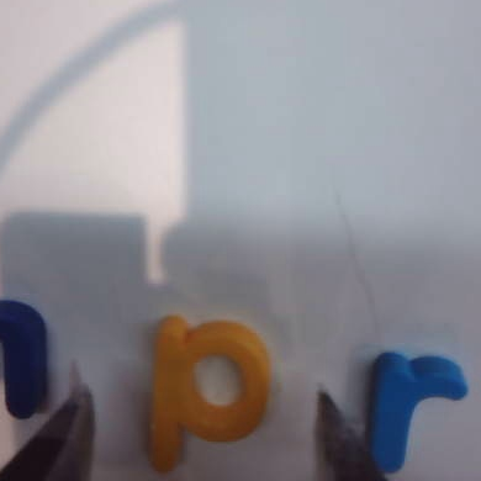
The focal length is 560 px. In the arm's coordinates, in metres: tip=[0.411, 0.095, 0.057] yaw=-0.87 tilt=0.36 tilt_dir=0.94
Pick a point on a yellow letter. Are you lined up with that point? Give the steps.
Yellow letter: pixel (179, 407)
Going straight down, the gripper lands at: (214, 364)
Error right in the image ≈ -0.007 m
Error up in the image ≈ -0.010 m
Image right, in the arm's axes = (cos(yaw), sin(yaw)) = (cos(-0.87), sin(-0.87)) = (0.645, -0.764)
Image up, in the arm's axes = (-sin(yaw), cos(yaw)) = (0.764, 0.645)
Move = error right × image right + error up × image up = -0.007 × (0.645, -0.764) + (-0.010) × (0.764, 0.645) = (-0.012, -0.001) m
Target = tip + move = (0.411, 0.095) + (-0.012, -0.001) = (0.399, 0.094) m
Distance to move = √((-0.012)² + (-0.001)²) = 0.012 m
Lined up (within 0.02 m)? 0.012 < 0.02, so yes
